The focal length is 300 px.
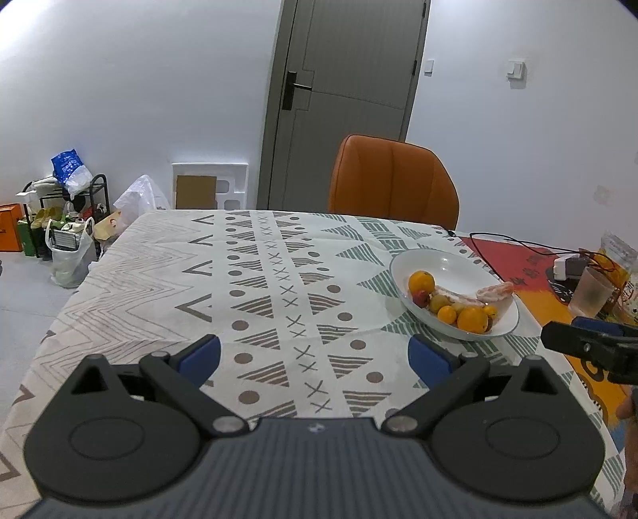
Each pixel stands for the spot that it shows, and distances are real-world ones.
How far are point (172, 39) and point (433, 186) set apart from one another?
1.567 metres

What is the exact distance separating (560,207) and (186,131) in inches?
71.99

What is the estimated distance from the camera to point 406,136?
5.708ft

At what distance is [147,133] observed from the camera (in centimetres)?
140.1

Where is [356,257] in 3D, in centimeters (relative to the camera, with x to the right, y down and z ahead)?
(6.5, -1.5, 47.9)

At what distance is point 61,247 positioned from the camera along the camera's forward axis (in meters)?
1.192

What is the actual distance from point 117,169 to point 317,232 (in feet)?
5.302

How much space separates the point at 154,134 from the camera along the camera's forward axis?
1415mm

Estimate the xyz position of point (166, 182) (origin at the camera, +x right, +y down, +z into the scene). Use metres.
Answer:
(-0.909, -0.512, 1.584)

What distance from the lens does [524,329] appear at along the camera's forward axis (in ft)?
1.237

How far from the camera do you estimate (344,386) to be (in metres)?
0.269

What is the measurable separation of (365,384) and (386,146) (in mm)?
812

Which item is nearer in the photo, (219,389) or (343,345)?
(219,389)

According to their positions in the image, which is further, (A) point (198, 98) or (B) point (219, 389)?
(A) point (198, 98)

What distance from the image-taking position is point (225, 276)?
0.381 m

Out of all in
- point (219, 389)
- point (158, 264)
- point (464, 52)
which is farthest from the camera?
point (464, 52)

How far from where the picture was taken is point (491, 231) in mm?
1107

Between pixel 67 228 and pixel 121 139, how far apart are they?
2.006 feet

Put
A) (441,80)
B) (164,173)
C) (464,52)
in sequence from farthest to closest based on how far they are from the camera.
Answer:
(164,173) > (441,80) > (464,52)

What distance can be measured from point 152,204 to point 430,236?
1408 millimetres

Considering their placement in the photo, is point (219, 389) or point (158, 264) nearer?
point (219, 389)

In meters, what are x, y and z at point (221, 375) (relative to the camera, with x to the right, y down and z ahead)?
(-0.089, 0.102, 0.257)

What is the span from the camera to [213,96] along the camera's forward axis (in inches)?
54.79
